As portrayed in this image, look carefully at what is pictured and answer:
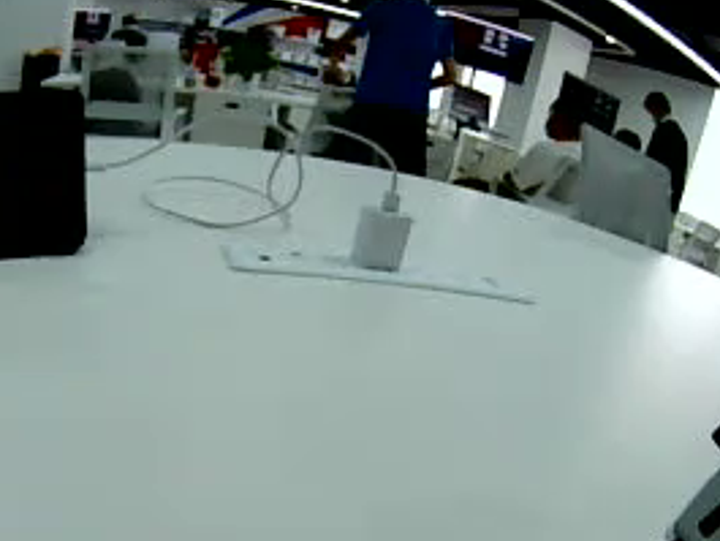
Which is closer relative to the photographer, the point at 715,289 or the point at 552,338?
the point at 552,338

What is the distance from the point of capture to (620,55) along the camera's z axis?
246.38 inches

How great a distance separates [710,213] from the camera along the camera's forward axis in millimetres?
5271

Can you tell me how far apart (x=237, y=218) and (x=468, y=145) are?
3.564 metres

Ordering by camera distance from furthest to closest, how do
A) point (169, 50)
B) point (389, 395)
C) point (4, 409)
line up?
1. point (169, 50)
2. point (389, 395)
3. point (4, 409)

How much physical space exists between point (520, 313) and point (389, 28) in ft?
8.899

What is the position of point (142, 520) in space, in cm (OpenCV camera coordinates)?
(-7.7, 8.6, 17.9)

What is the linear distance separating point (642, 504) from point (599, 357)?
0.667 feet

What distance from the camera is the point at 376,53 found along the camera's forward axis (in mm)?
2923

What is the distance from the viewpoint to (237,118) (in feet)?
10.616

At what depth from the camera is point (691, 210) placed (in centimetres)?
545.0

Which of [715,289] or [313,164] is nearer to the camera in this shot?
[313,164]

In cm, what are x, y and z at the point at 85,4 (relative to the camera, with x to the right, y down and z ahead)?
(-274.4, -309.4, 531.0)

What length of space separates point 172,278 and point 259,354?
11.0 centimetres

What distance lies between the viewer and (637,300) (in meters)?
0.729

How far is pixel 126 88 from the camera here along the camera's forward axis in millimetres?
2733

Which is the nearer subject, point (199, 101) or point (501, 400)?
point (501, 400)

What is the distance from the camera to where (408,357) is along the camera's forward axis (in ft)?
1.172

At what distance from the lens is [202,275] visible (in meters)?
0.401

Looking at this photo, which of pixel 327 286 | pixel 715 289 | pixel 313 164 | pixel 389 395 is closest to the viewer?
pixel 389 395

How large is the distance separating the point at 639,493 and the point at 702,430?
0.163 meters

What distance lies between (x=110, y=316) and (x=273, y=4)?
6645 mm

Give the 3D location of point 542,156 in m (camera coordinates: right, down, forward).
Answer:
(0.811, -0.545, 2.487)
